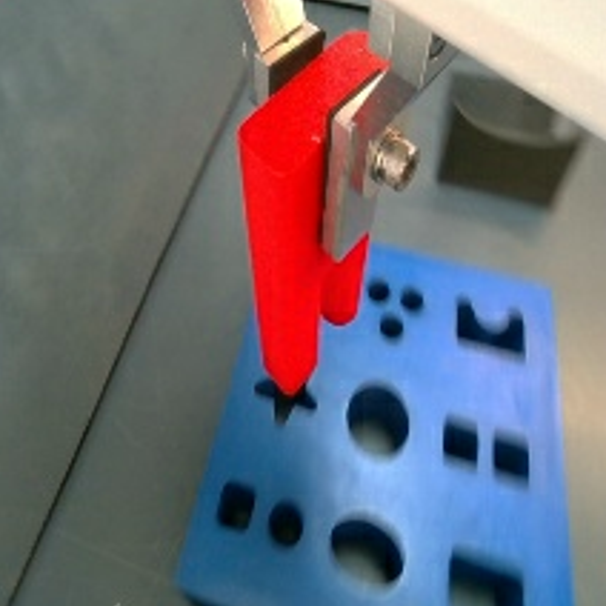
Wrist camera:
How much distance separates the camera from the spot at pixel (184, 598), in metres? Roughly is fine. 0.31 metres
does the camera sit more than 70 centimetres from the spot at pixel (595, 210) No
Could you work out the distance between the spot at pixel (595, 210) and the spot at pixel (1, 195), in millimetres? 546 millimetres
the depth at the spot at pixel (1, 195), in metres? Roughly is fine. 0.33 metres
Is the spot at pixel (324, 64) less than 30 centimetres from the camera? Yes
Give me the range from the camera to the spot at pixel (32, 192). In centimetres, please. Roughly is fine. 35 centimetres
